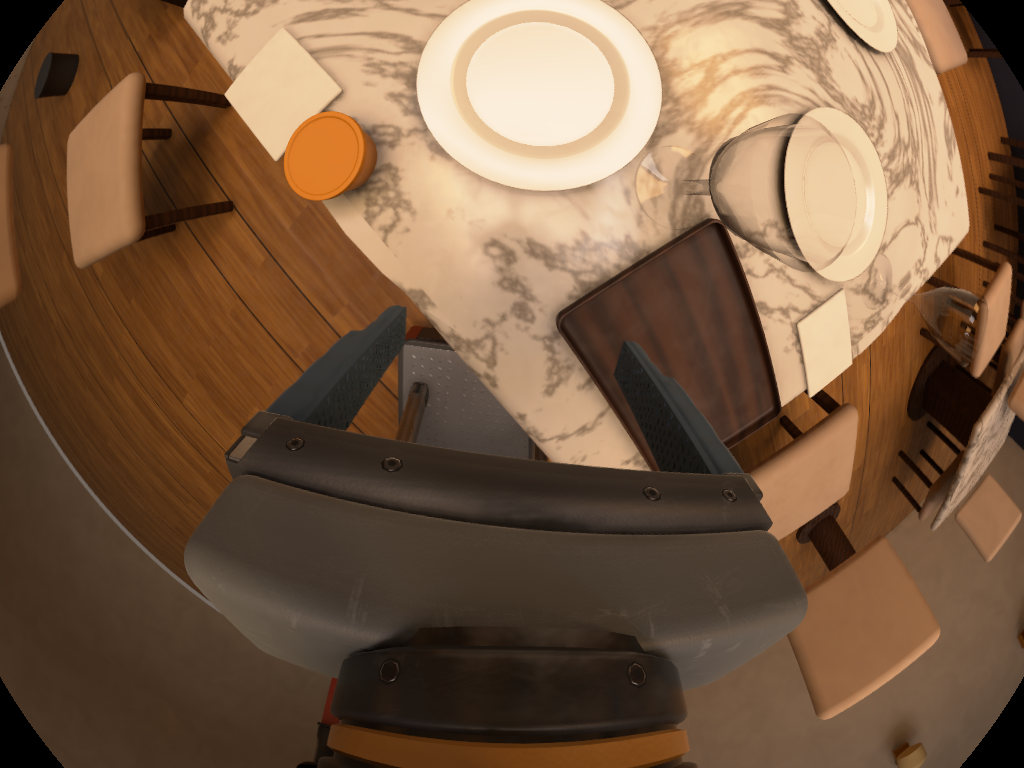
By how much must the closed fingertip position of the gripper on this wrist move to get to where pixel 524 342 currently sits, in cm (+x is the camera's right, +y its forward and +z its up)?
(1.4, 22.4, 2.5)

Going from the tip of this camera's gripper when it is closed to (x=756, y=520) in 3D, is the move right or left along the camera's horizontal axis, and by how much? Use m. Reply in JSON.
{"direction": "right", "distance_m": 0.059}

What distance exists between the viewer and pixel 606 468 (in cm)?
8.2

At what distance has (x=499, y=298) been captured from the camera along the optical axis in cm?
40.4

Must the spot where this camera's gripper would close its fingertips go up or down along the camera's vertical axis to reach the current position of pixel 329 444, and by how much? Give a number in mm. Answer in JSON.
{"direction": "down", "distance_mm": 39}

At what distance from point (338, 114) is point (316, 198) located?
88mm

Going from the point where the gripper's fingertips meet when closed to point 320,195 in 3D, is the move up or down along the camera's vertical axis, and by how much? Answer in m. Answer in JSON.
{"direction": "up", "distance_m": 0.161}

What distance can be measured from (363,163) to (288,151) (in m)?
0.089

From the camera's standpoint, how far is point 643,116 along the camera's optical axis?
0.283 metres

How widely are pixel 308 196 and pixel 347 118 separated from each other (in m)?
0.087

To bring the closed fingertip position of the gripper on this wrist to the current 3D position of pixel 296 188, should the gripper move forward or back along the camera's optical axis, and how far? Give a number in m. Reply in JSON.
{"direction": "forward", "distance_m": 0.069}

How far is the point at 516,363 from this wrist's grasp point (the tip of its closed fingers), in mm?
237

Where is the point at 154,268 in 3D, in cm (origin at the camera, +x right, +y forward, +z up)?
(-171.2, 101.7, 55.3)

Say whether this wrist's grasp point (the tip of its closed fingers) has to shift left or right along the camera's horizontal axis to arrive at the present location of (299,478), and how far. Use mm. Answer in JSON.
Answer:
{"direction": "left", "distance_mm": 44}

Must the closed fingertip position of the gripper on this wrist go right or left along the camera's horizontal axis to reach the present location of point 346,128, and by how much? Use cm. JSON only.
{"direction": "left", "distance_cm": 15.9}

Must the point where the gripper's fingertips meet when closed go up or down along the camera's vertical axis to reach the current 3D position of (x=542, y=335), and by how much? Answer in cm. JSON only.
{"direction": "up", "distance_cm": 3.3}

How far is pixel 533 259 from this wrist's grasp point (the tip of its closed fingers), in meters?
0.210

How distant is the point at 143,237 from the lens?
2.528ft

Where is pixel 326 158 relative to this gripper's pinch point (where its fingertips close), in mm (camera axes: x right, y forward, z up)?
(-182, 59, 195)

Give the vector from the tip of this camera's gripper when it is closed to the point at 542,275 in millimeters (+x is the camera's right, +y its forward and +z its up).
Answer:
(33, 183, 98)
